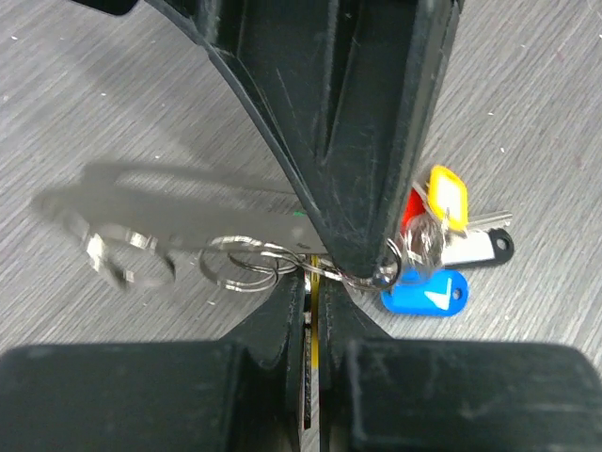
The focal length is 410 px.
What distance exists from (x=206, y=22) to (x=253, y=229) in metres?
0.11

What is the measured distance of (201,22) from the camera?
0.361 ft

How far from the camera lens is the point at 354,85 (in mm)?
106

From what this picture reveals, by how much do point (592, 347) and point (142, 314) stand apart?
0.22m

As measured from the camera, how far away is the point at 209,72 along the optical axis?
24.0cm

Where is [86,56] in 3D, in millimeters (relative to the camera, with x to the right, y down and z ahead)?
(-127, -100, 244)

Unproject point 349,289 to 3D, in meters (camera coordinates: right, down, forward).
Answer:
(0.024, 0.031, 0.200)

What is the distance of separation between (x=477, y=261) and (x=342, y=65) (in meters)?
0.13

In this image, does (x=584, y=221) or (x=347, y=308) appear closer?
(x=347, y=308)

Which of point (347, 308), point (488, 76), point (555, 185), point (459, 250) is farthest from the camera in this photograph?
point (488, 76)

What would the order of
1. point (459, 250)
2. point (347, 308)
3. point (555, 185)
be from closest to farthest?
point (347, 308)
point (459, 250)
point (555, 185)

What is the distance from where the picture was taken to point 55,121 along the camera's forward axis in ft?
0.75

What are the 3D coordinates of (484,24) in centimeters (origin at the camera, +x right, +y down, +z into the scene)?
(11.6, -12.7, 25.1)

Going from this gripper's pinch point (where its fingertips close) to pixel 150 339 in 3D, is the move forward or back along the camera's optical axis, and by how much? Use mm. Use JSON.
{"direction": "forward", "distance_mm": 43}

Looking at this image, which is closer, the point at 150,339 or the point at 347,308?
the point at 347,308

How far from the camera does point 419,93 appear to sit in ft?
0.31

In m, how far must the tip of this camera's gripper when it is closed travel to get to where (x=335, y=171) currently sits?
0.05

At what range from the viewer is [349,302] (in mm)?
104

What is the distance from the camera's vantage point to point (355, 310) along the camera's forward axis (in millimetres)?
99

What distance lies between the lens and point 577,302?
19.5 cm

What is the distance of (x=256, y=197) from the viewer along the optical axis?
215 millimetres

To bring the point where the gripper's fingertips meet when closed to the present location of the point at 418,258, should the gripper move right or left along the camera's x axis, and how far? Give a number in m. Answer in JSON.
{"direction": "right", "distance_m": 0.049}

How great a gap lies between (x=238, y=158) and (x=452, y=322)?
0.454 feet

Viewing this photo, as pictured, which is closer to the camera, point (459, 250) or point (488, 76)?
point (459, 250)

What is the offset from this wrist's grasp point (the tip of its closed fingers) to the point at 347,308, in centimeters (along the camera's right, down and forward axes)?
(0.8, 0.2, -4.9)

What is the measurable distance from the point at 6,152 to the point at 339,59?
0.680 ft
